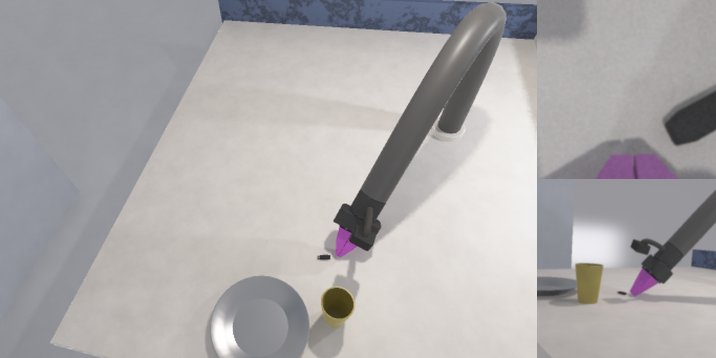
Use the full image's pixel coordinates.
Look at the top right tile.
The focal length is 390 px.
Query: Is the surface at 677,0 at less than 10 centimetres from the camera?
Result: no
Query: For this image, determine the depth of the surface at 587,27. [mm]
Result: Close to 131 millimetres.
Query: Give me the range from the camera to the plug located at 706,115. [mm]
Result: Looks like 132 millimetres.
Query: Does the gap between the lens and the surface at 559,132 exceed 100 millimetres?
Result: yes
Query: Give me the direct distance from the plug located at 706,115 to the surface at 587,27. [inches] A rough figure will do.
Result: Just about 2 inches.
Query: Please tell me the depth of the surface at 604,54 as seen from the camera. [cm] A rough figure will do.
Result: The depth is 13 centimetres.
